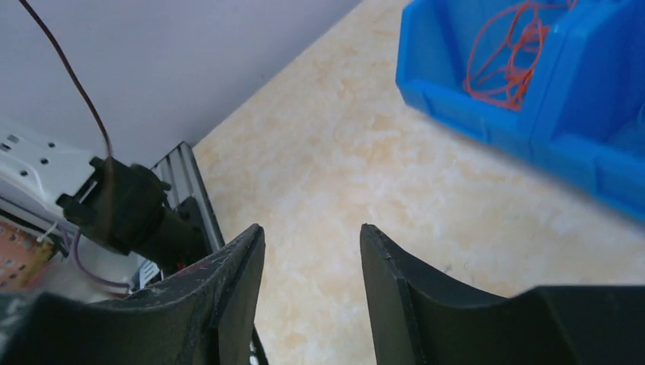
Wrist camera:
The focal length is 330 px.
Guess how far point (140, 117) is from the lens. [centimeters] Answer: 61.8 centimeters
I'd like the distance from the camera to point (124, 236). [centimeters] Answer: 34.9 centimeters
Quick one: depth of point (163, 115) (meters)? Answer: 0.634 meters
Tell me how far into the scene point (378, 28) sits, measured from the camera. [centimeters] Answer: 54.4 centimeters
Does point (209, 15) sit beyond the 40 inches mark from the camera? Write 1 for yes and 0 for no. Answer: 0
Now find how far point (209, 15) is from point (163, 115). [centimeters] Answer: 20.6 centimeters
